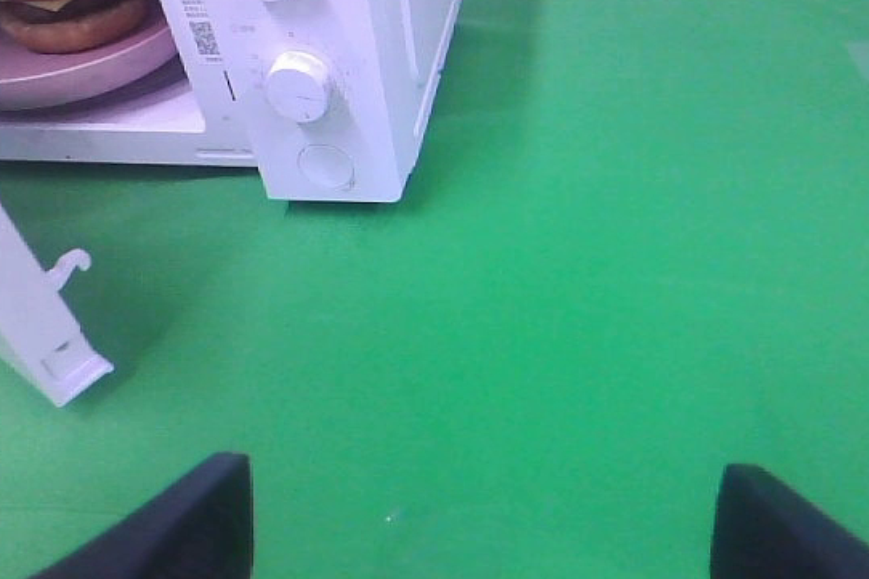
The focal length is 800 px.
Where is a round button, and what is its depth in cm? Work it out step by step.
Pixel: (326, 166)
Endpoints: (300, 167), (353, 167)
Apparent size = 353 - 300 = 53 px
Actual size ≈ 3.4 cm
Depth = focal length · actual size / apparent size = 800 · 3.4 / 53 = 51.3 cm
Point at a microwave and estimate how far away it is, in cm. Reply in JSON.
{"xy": [291, 63], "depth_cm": 44.5}
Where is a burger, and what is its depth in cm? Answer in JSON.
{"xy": [63, 2], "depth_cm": 51.5}
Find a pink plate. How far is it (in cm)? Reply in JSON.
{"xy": [31, 79], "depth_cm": 51.0}
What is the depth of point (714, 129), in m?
0.591
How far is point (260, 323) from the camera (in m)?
0.484
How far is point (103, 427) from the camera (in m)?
0.439
